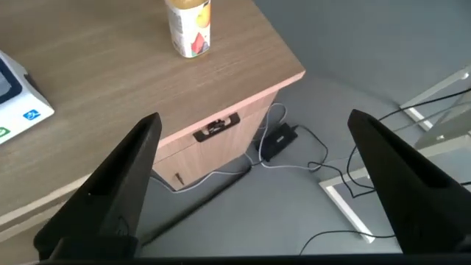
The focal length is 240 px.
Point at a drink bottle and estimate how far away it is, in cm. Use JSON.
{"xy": [190, 25], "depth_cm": 36.6}
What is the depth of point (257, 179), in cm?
113.7
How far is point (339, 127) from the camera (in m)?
1.296
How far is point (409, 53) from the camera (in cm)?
158.6
